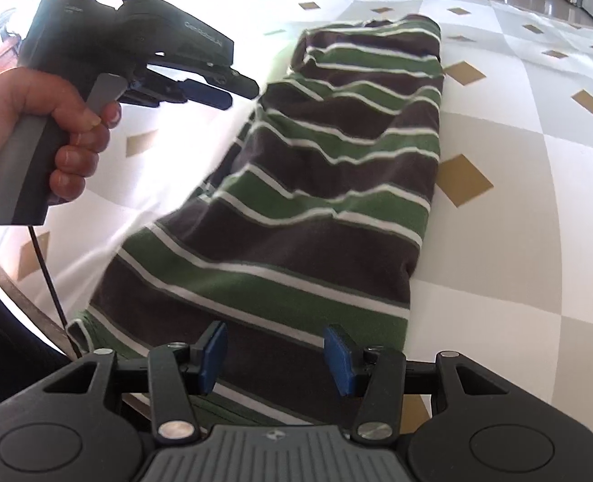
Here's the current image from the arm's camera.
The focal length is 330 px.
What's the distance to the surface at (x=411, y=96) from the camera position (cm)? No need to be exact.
27 centimetres.
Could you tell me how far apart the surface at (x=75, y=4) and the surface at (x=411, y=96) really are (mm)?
It's about 265 millimetres.
